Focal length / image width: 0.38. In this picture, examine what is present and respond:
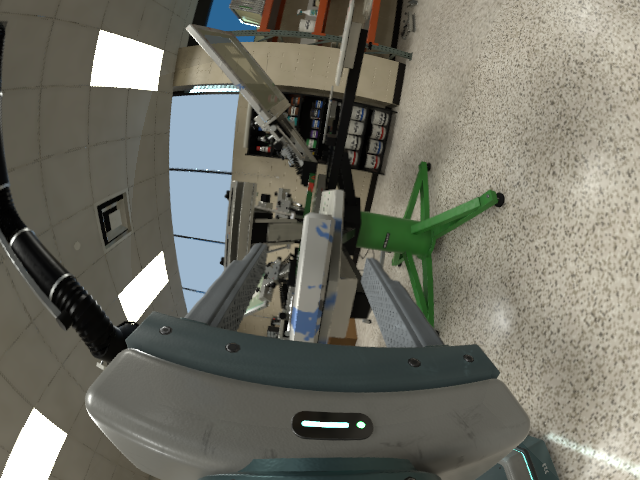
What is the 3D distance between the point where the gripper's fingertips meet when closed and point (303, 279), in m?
0.046

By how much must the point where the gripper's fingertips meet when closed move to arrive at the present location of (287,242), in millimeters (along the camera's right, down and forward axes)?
(-145, -9, 890)

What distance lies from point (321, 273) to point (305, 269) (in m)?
0.017

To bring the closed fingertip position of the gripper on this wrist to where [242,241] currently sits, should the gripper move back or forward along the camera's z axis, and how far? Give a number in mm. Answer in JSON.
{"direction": "forward", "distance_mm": 667}

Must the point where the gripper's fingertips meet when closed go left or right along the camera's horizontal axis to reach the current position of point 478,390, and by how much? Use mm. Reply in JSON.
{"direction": "right", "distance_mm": 53}

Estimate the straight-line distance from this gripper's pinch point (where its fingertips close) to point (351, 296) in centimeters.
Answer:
22.0

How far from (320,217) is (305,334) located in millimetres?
129

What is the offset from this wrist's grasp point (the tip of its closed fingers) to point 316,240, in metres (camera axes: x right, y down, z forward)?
(0.000, -0.020, 0.036)

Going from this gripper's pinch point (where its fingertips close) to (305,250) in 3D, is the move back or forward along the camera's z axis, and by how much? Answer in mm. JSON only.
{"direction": "forward", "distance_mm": 36}

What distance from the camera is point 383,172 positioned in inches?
129.40

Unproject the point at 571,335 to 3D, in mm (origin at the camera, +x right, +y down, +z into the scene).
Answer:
(904, 343, 472)

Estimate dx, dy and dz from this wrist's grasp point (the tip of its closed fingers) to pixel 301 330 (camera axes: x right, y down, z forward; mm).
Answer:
(-16, 79, 45)

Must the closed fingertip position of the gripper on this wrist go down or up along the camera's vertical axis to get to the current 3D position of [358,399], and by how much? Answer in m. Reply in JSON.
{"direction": "down", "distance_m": 0.021}

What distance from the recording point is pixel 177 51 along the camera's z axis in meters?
2.305

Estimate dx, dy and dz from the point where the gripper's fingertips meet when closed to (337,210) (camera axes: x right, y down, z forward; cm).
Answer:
(2.6, -5.8, 9.7)

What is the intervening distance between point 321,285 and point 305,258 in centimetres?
3.3

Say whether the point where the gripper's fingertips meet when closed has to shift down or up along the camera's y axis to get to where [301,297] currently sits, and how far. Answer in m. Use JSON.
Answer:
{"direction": "down", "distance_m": 0.040}

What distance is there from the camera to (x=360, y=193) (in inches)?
144.59

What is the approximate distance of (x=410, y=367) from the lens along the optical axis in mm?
66

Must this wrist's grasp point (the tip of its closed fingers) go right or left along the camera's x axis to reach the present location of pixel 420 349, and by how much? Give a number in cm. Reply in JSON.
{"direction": "right", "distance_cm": 4.0}
